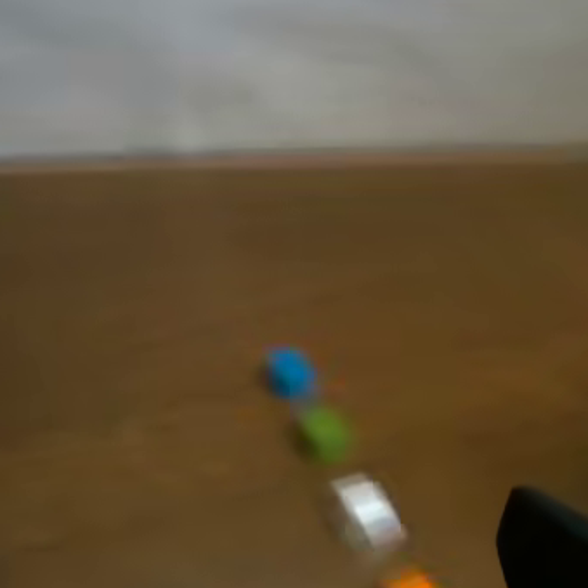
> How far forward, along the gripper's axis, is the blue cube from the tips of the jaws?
about 0.30 m
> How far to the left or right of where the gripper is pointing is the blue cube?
0.03 m right
